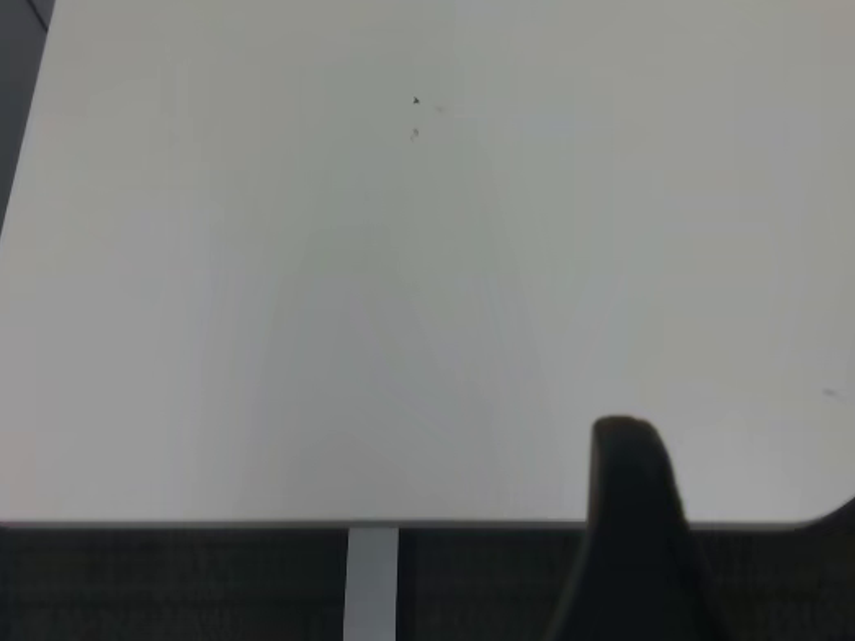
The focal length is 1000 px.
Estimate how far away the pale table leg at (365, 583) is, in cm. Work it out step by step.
Actual size: about 6.4 cm
Edge pixels: (346, 583), (397, 585)
Size in pixels = sqrt((397 - 346)^2 + (585 - 583)^2) = 51 px
Distance from the camera = focal length * actual size / size in pixels = 1000 * 6.4 / 51 = 125.5 cm
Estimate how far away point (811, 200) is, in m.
0.536
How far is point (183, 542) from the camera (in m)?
1.326
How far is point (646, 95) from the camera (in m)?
0.570
